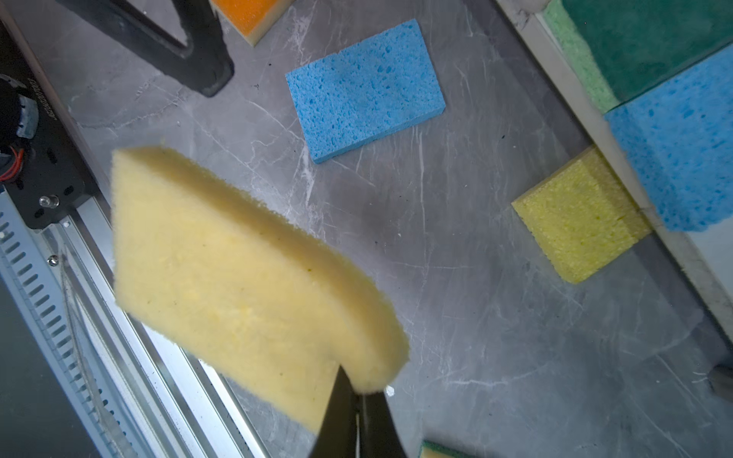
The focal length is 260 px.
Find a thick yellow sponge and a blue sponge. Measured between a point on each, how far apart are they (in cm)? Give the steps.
Thick yellow sponge: pixel (248, 291), depth ~ 8.8 cm
Blue sponge: pixel (365, 92), depth ~ 21.6 cm
Offset across the image ~ 13.1 cm
Depth offset = 21.6 - 8.8 = 12.8 cm
Distance = sqrt(offset across the image**2 + depth offset**2) = sqrt(13.1**2 + 12.8**2) = 18.3 cm
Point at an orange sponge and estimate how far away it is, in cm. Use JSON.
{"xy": [253, 16], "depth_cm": 21.8}
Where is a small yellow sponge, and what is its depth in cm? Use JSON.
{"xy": [578, 212], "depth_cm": 20.3}
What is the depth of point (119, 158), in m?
0.087
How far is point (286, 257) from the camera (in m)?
0.080
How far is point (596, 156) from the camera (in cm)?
20.3
